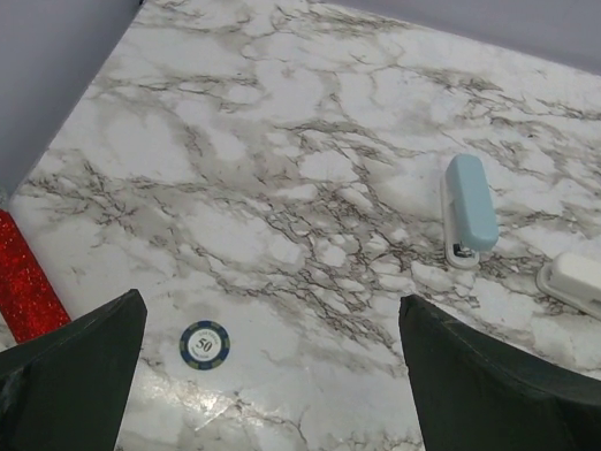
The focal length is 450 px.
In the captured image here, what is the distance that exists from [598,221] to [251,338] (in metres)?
0.37

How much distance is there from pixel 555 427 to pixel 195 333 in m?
0.33

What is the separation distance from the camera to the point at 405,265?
412 mm

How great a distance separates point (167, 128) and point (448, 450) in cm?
42.1

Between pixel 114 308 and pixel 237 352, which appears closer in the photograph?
pixel 114 308

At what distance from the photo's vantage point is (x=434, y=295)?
40.0 centimetres

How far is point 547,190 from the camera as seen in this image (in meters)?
0.47

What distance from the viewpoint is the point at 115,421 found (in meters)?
0.12

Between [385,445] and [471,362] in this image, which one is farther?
[385,445]

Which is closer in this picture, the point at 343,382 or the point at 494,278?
the point at 343,382

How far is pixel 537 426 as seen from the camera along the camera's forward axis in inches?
2.64

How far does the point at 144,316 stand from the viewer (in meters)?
0.15

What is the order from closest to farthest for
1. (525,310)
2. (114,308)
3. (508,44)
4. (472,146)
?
(114,308)
(525,310)
(472,146)
(508,44)

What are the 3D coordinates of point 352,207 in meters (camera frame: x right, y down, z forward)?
(0.050, -0.017, 0.436)

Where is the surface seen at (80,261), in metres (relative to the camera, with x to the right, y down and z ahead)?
(-0.188, 0.031, 0.378)

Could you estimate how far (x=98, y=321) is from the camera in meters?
0.11

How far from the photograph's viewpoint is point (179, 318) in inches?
14.33

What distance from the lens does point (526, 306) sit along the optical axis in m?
0.40

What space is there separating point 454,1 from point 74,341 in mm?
593

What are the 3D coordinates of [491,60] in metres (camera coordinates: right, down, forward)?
(0.232, -0.201, 0.563)

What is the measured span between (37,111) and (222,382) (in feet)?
1.08

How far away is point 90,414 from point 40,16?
45.2cm

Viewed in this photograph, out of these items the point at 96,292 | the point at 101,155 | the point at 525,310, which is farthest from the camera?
the point at 101,155
